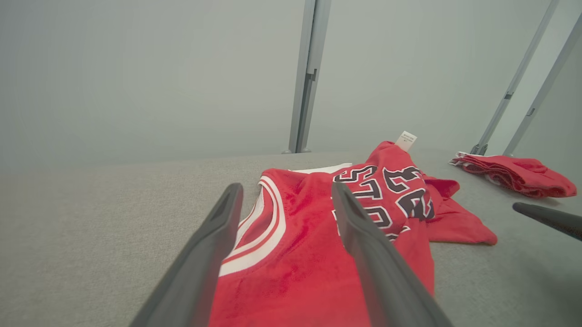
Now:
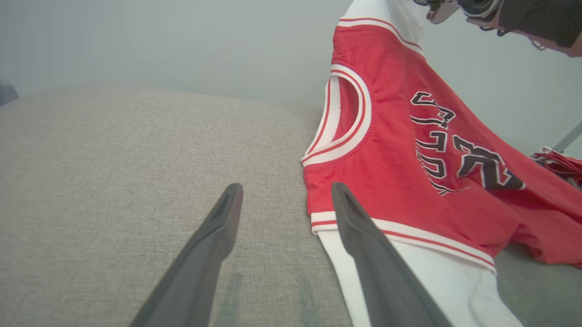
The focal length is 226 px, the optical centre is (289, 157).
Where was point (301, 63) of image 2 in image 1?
[237, 113]
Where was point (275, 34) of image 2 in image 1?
[206, 90]
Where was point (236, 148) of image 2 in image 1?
[159, 222]
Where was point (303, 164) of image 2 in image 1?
hidden
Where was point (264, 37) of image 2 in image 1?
[196, 95]
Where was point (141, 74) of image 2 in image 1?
[69, 149]
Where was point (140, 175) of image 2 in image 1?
[48, 278]
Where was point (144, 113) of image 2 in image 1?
[59, 202]
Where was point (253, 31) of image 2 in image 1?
[183, 91]
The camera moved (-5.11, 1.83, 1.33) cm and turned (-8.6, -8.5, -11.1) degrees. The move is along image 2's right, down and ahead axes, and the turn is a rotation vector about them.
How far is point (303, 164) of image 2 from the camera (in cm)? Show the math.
Same point in image 1: hidden, so can't triangulate
Depth by eye ≈ 24.0 cm
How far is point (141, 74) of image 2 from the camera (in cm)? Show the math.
Same point in image 1: (69, 149)
Lens distortion: too large to triangulate
Depth by eye ≈ 57.8 cm
